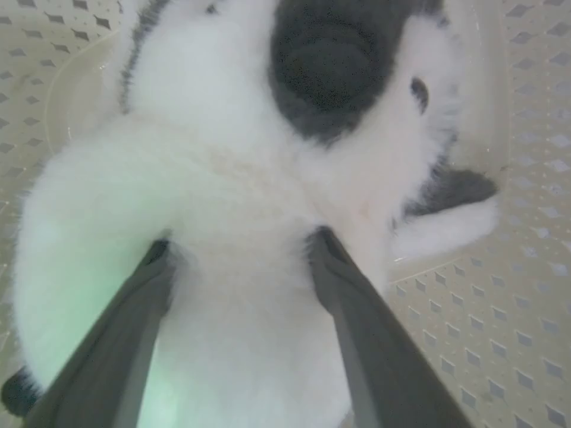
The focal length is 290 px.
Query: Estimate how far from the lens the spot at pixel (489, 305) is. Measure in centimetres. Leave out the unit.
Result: 15.9
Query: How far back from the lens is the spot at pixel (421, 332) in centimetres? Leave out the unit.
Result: 16.7
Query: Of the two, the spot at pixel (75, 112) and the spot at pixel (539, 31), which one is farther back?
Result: spot at pixel (75, 112)
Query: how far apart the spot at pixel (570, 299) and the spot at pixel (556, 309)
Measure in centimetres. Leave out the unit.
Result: 0.7
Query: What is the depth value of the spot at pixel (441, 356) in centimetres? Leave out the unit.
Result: 15.4
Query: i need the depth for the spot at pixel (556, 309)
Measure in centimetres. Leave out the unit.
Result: 13.8
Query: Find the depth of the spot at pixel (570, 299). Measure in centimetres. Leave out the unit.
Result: 13.6
